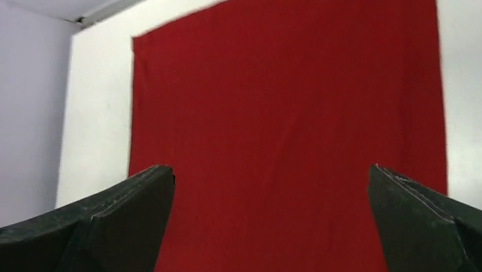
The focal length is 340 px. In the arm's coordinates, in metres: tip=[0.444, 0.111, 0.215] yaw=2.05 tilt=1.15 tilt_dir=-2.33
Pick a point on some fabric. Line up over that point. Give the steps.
Fabric: at (299, 82)
Going straight down, the gripper lands at: (400, 167)
Offset right in the picture ≈ -0.108 m
Offset up in the picture ≈ 0.099 m
Picture right, in the arm's axes = (cos(yaw), sin(yaw)) = (cos(2.05), sin(2.05)) = (-0.461, 0.887)
Picture up, in the arm's axes = (-sin(yaw), cos(yaw)) = (-0.887, -0.461)
Move = offset right × picture right + offset up × picture up = -0.108 × (-0.461, 0.887) + 0.099 × (-0.887, -0.461) = (-0.038, -0.141) m
Goal = tip + move = (0.444, 0.111) + (-0.038, -0.141) = (0.406, -0.030) m
Distance to move = √((-0.038)² + (-0.141)²) = 0.146 m
Lined up already (within 0.02 m)? 0.146 ≥ 0.02, so no
